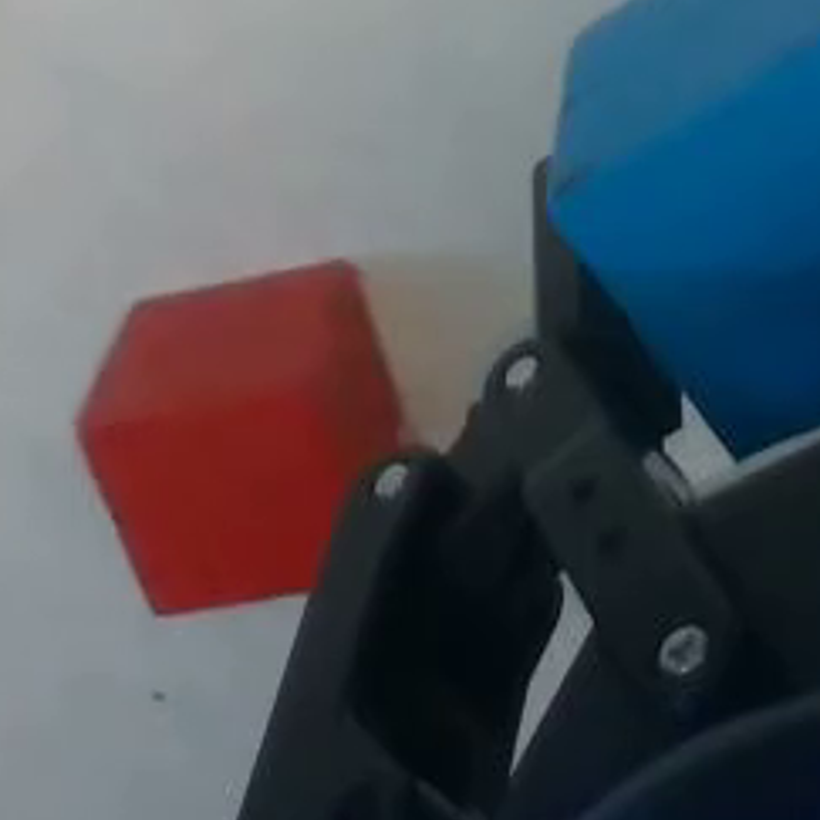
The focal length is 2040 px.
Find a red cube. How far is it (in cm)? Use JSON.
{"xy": [244, 403], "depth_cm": 38.4}
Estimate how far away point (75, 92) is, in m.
0.408
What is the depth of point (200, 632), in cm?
47.8
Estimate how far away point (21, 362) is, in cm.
44.2
